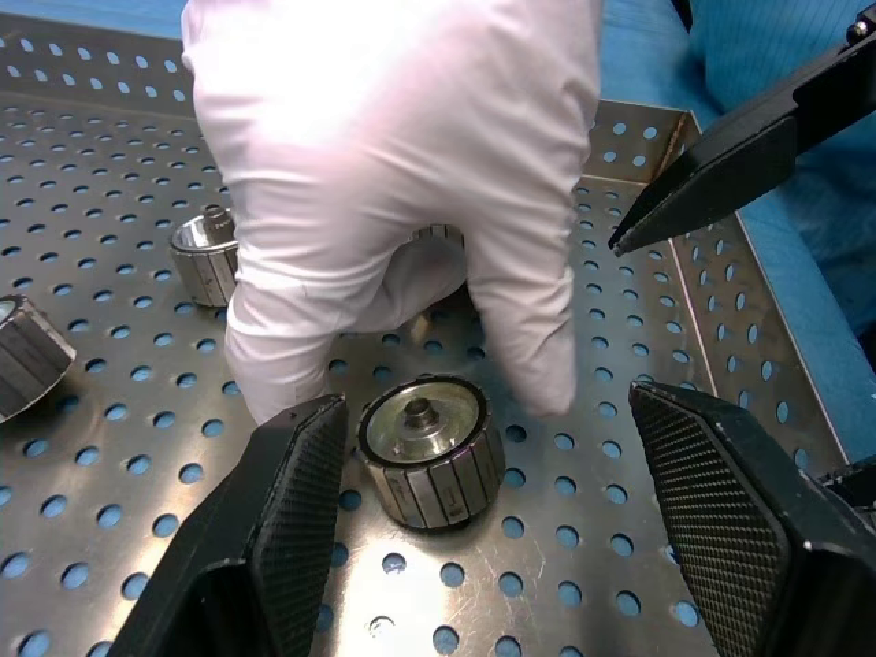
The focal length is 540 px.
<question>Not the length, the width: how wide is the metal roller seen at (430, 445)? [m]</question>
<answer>approximately 0.032 m</answer>
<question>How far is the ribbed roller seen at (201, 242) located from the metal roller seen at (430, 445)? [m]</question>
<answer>approximately 0.114 m</answer>
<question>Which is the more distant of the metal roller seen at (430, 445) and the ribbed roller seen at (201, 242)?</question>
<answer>the ribbed roller</answer>
